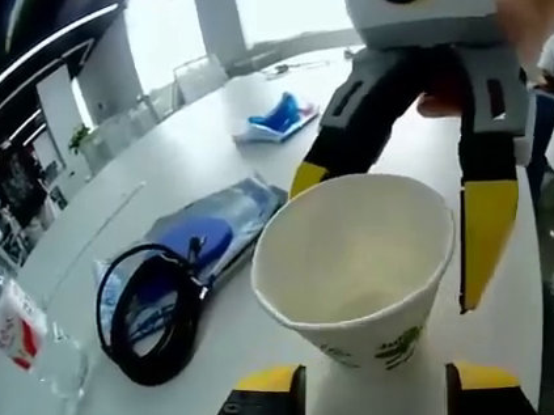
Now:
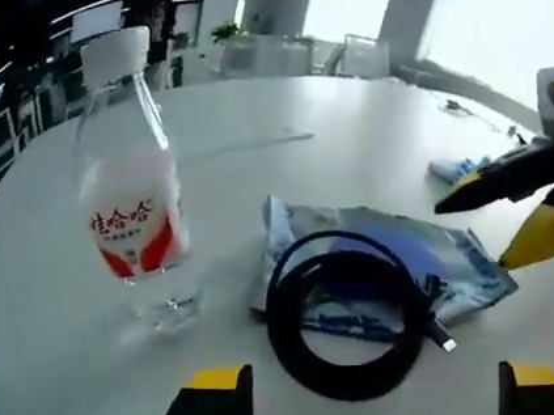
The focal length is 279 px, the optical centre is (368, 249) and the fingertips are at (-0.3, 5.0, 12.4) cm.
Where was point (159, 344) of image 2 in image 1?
[80, 410]
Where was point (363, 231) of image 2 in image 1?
[153, 239]
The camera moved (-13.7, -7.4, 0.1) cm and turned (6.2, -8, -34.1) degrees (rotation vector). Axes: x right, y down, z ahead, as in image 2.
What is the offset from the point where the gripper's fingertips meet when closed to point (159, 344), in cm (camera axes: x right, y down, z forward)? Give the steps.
In image 1: (80, 410)
Lens distortion: too large to triangulate
Depth ≈ 13.9 cm
Right of the camera ≈ -14.0 cm
Down from the camera ≈ 6.4 cm
Offset = (right, down, depth) - fingertips = (-14.0, 6.4, 13.9) - (-0.3, 5.0, 12.4) = (-13.7, 1.4, 1.5) cm
Would the fingertips close on that exact spot? no
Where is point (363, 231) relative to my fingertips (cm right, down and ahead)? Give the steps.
In image 1: (153, 239)
Lens distortion: too large to triangulate
Depth ≈ 25.2 cm
Right of the camera = (x - centre x) × depth / focal length = (363 - 368) × 25.2 / 279 = -0.5 cm
Down from the camera = (y - centre y) × depth / focal length = (231 - 249) × 25.2 / 279 = -1.6 cm
Offset = (right, down, depth) - fingertips = (-0.5, -1.6, 25.2) - (-0.3, 5.0, 12.4) = (-0.2, -6.6, 12.8) cm
Would the fingertips close on that exact spot? no
